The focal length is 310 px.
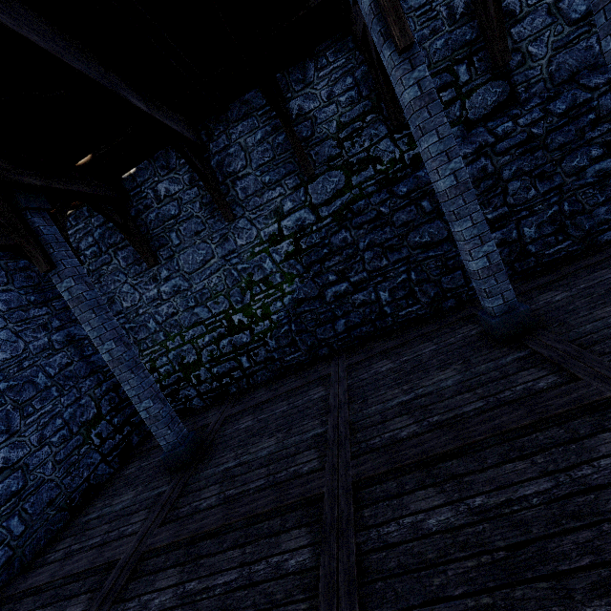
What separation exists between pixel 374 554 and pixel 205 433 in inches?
189

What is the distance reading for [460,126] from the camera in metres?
6.20

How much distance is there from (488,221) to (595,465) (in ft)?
16.4

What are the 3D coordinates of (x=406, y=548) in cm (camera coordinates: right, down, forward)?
(83, 201, 252)

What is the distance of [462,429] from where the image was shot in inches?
132

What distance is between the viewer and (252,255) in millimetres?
7273

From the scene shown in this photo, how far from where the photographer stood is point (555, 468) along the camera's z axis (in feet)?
8.35

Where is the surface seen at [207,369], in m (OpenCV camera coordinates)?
(-2.61, 1.72, 8.13)

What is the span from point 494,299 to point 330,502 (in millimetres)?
3498

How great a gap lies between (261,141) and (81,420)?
24.5 feet

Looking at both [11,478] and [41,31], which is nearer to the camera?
[41,31]

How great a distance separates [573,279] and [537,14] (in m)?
4.86

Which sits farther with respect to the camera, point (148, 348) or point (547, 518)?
point (148, 348)

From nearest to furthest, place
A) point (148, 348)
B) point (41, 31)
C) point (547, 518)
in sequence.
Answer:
1. point (547, 518)
2. point (41, 31)
3. point (148, 348)

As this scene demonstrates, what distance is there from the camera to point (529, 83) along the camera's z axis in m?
5.81

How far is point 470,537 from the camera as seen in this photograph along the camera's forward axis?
2371 millimetres

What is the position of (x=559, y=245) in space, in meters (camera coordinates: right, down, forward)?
(4.94, -1.16, 5.93)

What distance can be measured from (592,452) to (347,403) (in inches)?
118

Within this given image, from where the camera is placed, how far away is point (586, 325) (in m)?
3.99

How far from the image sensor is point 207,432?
21.4ft

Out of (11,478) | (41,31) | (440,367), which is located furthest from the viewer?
(11,478)

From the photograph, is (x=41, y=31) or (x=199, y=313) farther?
(x=199, y=313)

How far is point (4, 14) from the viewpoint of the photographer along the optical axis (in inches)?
106
